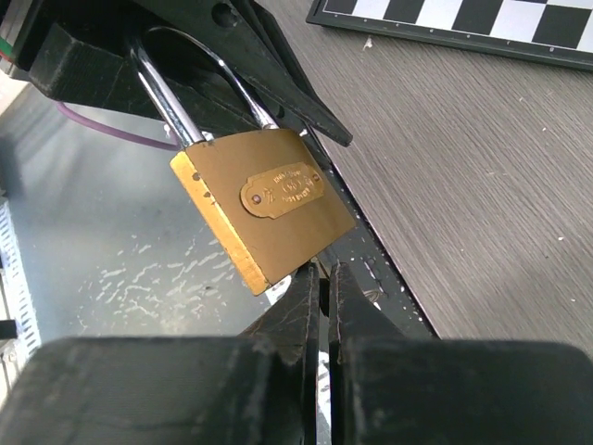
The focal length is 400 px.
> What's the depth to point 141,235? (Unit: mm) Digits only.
515
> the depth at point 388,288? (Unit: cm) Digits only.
36.3
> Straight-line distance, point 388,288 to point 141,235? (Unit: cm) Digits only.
31.8
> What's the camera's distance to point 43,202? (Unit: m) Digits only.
0.617
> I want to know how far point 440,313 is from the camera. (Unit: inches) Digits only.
13.3
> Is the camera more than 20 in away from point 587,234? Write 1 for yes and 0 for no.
0
